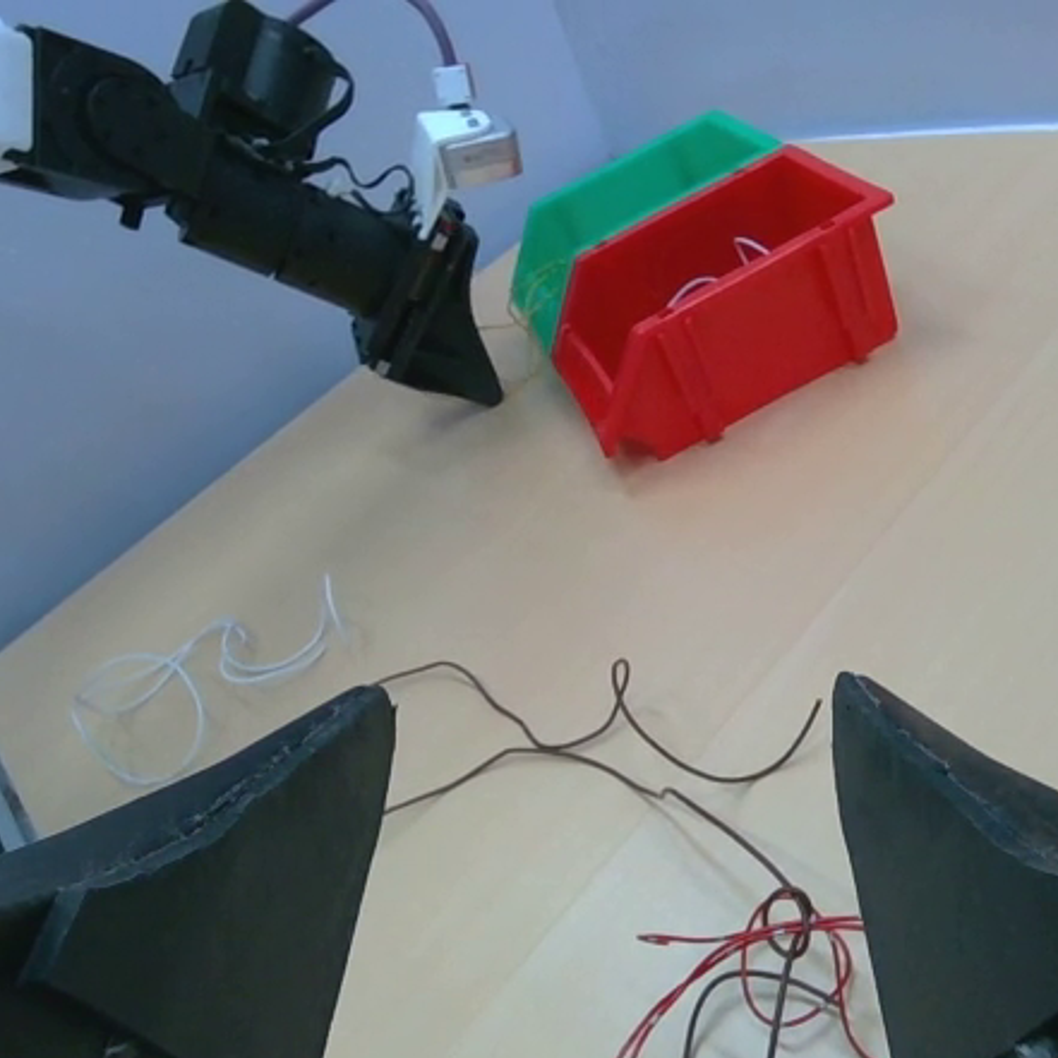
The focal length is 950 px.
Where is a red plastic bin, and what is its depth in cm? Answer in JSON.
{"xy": [663, 370], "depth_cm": 45.9}
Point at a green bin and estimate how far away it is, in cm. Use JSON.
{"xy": [716, 145], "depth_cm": 62.0}
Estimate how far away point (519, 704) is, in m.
0.41
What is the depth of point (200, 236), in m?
0.47
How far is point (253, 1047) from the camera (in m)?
0.10
